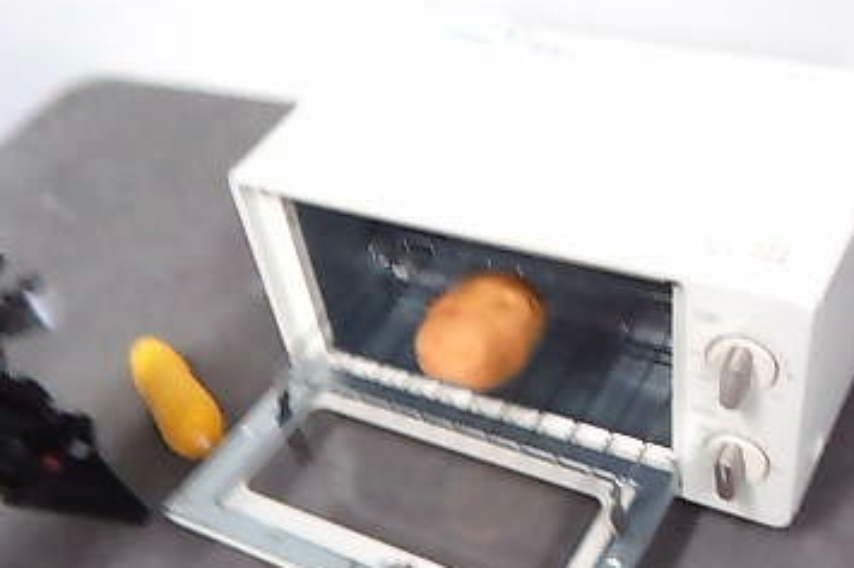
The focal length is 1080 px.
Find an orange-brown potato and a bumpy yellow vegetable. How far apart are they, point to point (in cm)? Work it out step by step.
Orange-brown potato: at (479, 330), depth ~ 64.9 cm
Bumpy yellow vegetable: at (186, 415), depth ~ 77.9 cm
Gap across the image ~ 20.7 cm
Depth gap = 77.9 - 64.9 = 13.0 cm
Distance = sqrt(gap across the image**2 + depth gap**2) = sqrt(20.7**2 + 13.0**2) = 24.4 cm
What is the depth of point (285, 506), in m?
0.714
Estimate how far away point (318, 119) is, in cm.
70.0
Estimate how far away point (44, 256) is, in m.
1.002
